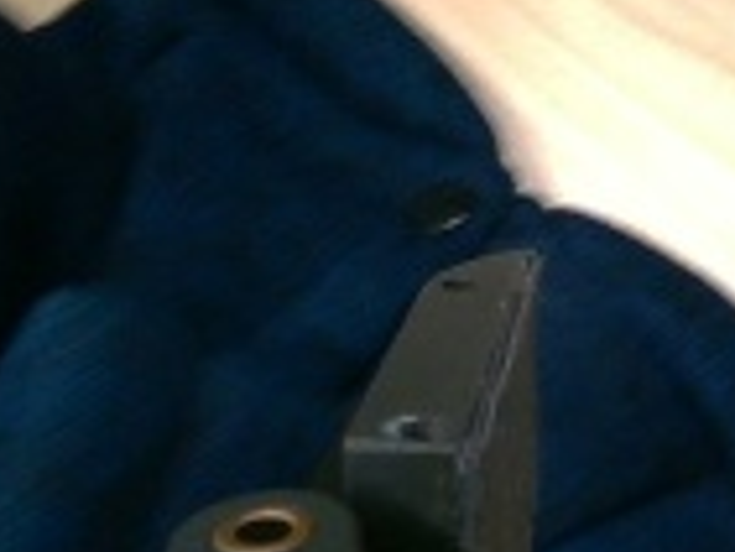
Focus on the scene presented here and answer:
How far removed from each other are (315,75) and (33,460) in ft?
0.295

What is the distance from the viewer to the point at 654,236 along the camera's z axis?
19.3 centimetres

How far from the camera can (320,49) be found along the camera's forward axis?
0.233m

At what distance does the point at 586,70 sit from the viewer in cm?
21.4

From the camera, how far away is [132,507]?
0.190m

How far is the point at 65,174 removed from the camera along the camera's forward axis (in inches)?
8.92

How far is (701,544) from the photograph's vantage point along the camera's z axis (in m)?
0.158

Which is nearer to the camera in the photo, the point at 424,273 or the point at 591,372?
the point at 591,372

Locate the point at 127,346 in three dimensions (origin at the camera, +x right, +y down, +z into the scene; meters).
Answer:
(-0.037, 0.011, 0.197)

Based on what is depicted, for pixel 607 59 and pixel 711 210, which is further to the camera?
pixel 607 59

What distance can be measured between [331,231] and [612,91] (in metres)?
0.059

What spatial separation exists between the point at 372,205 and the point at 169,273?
3.8cm

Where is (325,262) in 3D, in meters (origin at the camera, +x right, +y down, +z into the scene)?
(-0.006, -0.002, 0.209)

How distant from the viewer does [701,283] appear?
183 millimetres

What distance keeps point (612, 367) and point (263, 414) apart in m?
0.058

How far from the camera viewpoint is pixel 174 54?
0.792ft

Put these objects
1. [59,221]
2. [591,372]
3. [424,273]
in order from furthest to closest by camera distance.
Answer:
[59,221] → [424,273] → [591,372]
